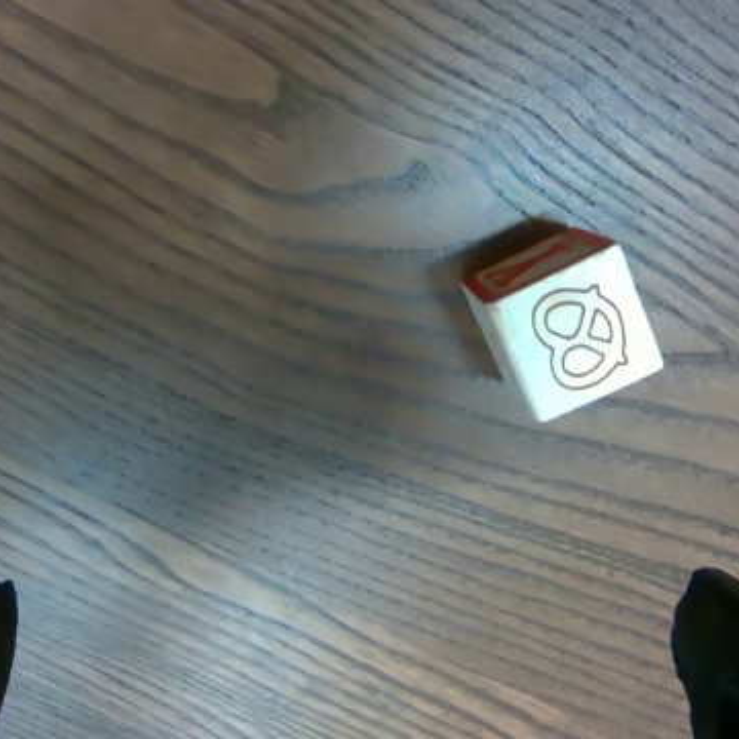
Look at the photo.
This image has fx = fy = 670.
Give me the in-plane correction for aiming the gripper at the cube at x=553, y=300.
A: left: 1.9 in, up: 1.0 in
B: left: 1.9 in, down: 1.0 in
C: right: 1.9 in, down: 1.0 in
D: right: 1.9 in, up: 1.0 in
D
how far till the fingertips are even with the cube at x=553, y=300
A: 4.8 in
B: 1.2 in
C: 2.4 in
C
